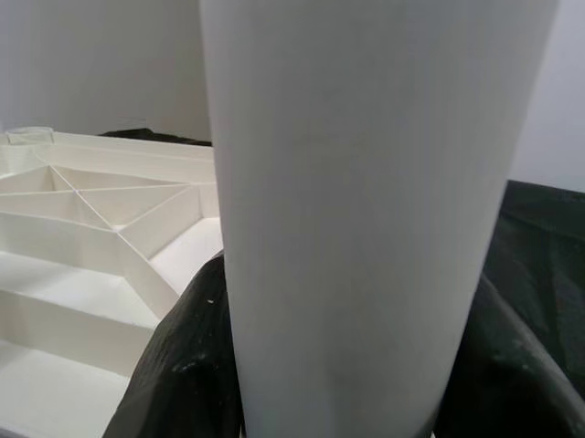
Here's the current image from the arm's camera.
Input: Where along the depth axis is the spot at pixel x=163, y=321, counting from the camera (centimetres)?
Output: 6.3 cm
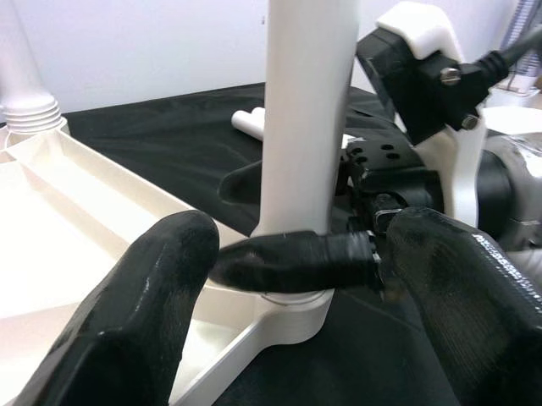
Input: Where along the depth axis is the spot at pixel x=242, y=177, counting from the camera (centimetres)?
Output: 21.6 cm
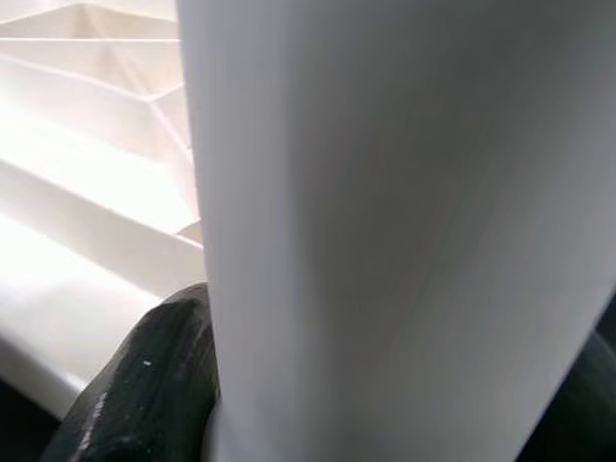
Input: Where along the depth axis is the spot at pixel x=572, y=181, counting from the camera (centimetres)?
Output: 5.1 cm
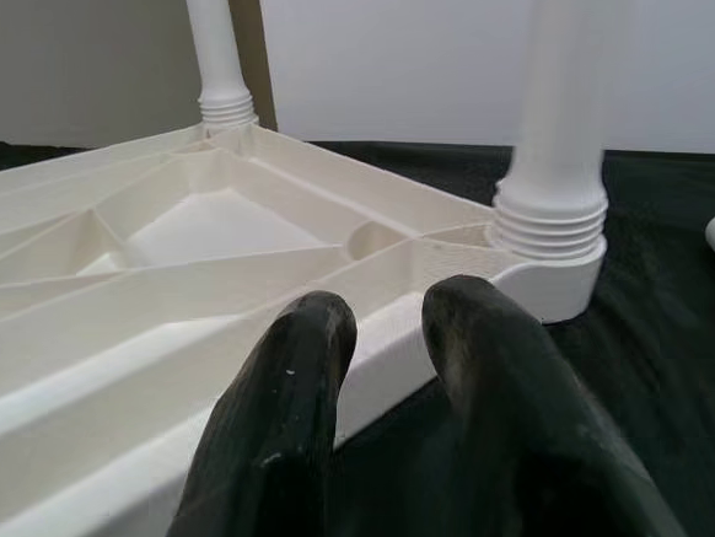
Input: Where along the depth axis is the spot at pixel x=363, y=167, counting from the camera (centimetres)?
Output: 28.7 cm
